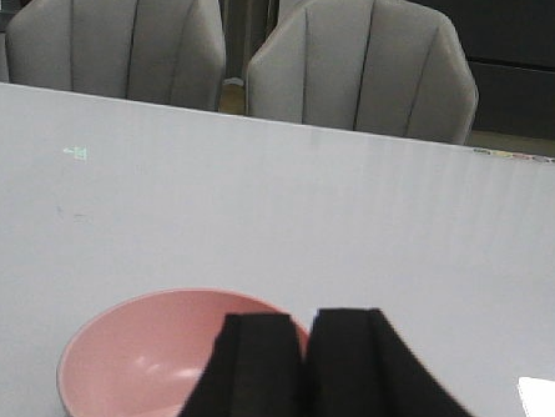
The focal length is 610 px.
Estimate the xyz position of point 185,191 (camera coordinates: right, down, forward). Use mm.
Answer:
(-99, -18, 662)

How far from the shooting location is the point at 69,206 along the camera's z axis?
60.0cm

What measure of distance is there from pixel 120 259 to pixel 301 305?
0.158 metres

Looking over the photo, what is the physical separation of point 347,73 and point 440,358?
99.3 centimetres

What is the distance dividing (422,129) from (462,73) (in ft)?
0.455

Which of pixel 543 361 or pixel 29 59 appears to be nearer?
pixel 543 361

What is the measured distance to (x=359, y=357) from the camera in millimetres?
102

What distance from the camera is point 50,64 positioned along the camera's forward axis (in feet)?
4.535

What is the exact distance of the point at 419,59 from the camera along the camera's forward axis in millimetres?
1295

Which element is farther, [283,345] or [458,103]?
[458,103]

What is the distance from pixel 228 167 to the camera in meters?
0.735

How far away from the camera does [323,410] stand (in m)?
0.091

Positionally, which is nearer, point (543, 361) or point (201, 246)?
point (543, 361)

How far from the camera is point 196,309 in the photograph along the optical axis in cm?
39.0

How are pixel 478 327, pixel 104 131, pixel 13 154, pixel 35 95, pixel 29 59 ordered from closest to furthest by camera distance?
pixel 478 327 → pixel 13 154 → pixel 104 131 → pixel 35 95 → pixel 29 59

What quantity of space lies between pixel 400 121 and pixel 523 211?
0.644 metres

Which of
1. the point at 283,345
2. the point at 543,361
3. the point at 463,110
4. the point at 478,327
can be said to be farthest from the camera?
the point at 463,110

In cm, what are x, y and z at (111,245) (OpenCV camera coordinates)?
(-14.5, 3.2, 54.1)

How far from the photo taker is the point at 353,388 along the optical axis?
95 millimetres

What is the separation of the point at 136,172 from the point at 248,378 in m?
0.624

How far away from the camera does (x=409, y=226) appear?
2.094ft

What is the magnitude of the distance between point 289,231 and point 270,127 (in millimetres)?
326

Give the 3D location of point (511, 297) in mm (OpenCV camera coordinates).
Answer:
(203, 77, 531)
